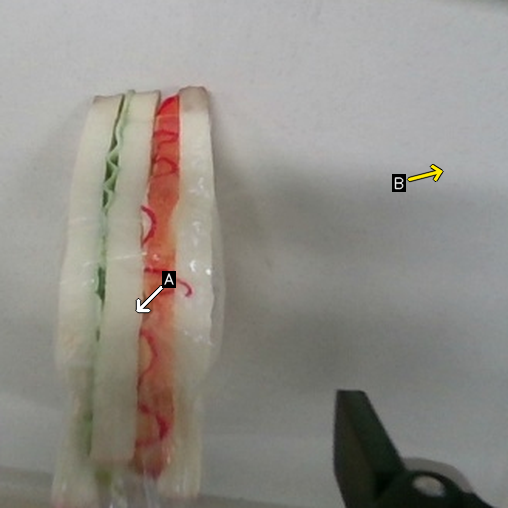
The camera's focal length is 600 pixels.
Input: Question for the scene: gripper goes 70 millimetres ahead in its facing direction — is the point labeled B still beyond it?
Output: yes
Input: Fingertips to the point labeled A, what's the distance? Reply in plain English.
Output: The fingertips are 29 millimetres from the point labeled A.
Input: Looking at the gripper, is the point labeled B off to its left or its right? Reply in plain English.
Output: It's right for the point labeled B.
